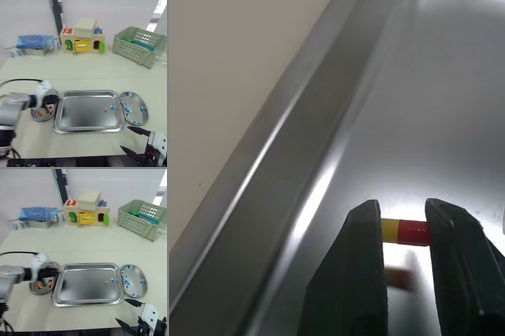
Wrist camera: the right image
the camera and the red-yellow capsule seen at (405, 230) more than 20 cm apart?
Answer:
no
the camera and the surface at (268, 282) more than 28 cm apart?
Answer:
no
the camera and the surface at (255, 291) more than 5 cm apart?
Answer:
yes
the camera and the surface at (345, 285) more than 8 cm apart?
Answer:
no
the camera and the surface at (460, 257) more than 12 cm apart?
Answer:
no
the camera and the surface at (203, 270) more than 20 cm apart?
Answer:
no
